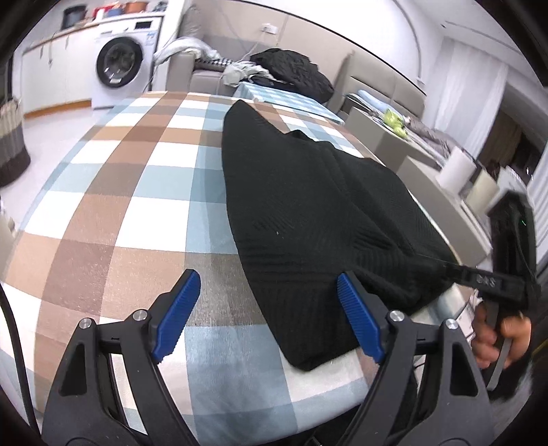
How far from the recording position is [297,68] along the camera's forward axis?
1.70m

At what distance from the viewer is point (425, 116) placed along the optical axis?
296.8 cm

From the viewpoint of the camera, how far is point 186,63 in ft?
4.30

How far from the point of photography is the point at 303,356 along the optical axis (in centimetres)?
12.5

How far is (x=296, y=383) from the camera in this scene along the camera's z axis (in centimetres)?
12.2

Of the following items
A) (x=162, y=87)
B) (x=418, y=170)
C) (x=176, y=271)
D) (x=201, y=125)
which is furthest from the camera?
(x=162, y=87)

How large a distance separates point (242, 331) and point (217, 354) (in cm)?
2.8

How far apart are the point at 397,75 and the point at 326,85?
2.06 meters

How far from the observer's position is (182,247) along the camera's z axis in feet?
0.61

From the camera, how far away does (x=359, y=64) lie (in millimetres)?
2341

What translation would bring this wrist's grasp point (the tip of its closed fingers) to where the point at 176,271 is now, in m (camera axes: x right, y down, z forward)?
(-0.080, 0.015, 0.037)

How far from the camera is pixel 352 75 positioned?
2.45m

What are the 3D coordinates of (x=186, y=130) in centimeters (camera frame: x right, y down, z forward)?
(-15.5, -16.0, 35.9)

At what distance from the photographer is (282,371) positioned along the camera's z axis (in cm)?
12.9

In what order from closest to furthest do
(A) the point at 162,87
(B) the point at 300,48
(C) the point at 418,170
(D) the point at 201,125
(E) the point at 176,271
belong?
(E) the point at 176,271 → (D) the point at 201,125 → (C) the point at 418,170 → (A) the point at 162,87 → (B) the point at 300,48

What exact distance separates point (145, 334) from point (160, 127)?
0.40m

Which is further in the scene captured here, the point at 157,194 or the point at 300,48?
the point at 300,48

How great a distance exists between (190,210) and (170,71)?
1.79m

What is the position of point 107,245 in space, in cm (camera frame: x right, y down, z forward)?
(-15.4, 3.0, 15.7)

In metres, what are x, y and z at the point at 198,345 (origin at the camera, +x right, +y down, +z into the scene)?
(-0.051, 0.097, 0.128)

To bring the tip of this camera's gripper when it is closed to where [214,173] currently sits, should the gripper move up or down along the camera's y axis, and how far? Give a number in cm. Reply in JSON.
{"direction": "up", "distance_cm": 9.3}

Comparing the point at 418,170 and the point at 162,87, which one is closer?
the point at 418,170

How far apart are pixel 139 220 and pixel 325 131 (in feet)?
1.94

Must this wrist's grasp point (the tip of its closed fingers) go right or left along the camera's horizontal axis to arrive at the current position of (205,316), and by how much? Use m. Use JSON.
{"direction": "left", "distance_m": 0.049}

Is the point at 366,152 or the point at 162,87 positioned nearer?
the point at 366,152

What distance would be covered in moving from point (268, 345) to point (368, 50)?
3631 millimetres

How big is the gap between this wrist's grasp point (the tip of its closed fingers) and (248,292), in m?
0.06
